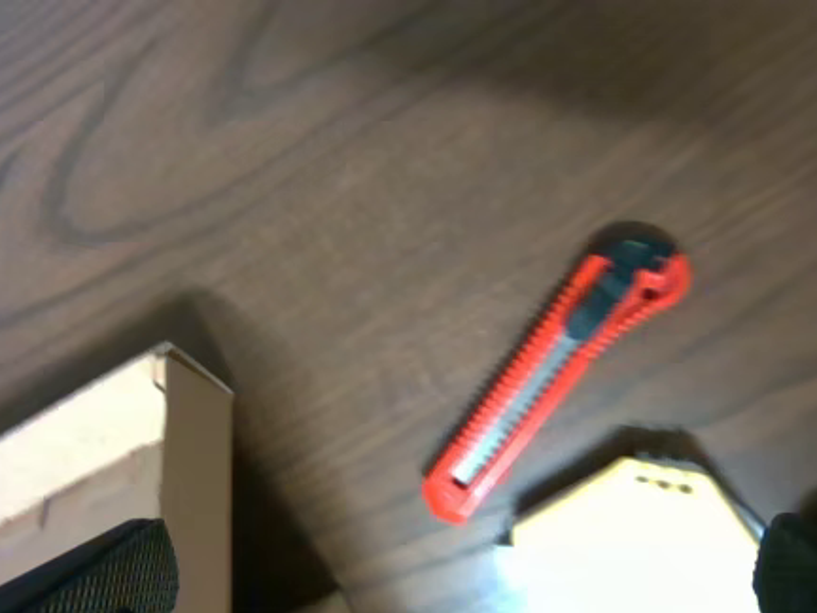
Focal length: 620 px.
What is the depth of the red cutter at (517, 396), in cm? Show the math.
Actual span ≈ 14.5 cm
Endpoints: (424, 493), (668, 242)
Span in the image = sqrt((668 - 424)^2 + (493 - 242)^2) = 350 px
Distance from the camera = focal length * actual span / span in the image = 620 * 14.5 / 350 = 25.7 cm
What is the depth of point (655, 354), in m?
0.25
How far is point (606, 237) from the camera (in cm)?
25.2
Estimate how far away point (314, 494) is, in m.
0.28
